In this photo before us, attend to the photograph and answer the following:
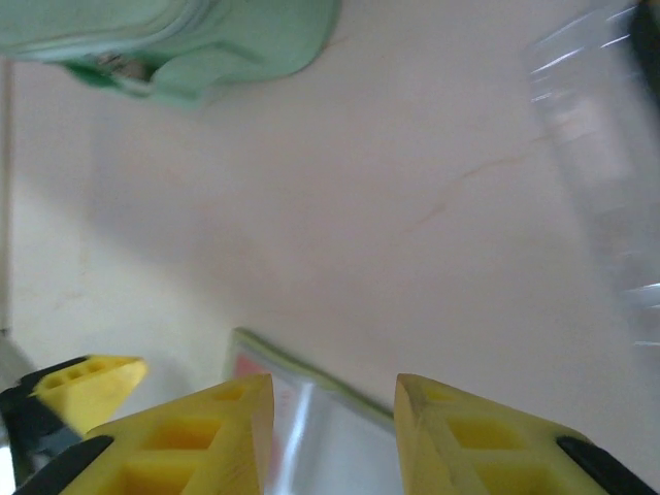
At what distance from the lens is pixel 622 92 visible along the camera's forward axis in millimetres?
154

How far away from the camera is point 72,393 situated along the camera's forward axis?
254mm

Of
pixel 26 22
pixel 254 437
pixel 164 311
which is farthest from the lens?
pixel 164 311

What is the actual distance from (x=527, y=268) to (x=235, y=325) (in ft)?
0.650

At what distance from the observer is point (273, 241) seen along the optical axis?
0.867ft

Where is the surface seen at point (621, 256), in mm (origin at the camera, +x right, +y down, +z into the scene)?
(116, 3, 158)

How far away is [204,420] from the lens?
72 millimetres

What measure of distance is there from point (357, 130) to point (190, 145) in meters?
0.146

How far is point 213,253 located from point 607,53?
9.97 inches

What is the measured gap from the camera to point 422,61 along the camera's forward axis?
197mm

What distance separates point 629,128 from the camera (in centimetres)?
15.4

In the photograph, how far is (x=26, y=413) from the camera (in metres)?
0.238

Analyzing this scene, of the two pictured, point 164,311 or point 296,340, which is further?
point 164,311

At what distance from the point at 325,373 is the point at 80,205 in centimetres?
32.5

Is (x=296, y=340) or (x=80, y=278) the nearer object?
(x=296, y=340)

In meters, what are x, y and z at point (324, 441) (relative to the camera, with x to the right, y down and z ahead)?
(-0.002, 0.119, 0.248)

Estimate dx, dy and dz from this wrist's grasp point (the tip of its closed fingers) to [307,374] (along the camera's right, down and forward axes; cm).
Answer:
(-1.4, 4.6, 15.9)

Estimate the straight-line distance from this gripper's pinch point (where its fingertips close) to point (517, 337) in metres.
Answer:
0.124

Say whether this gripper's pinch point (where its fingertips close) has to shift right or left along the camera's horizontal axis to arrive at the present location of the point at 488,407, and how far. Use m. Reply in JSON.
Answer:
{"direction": "right", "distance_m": 0.028}

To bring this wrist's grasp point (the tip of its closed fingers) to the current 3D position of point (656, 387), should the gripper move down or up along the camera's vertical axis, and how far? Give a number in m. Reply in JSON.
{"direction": "down", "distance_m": 0.021}

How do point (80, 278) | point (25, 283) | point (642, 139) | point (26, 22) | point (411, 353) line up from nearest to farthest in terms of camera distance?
point (642, 139)
point (411, 353)
point (26, 22)
point (80, 278)
point (25, 283)

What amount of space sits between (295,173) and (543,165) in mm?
137

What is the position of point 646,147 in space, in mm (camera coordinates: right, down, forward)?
(120, -38, 151)

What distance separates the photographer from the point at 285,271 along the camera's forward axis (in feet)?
0.855

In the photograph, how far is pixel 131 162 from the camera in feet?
1.156

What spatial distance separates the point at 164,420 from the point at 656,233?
177mm

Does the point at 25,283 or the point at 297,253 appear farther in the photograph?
the point at 25,283
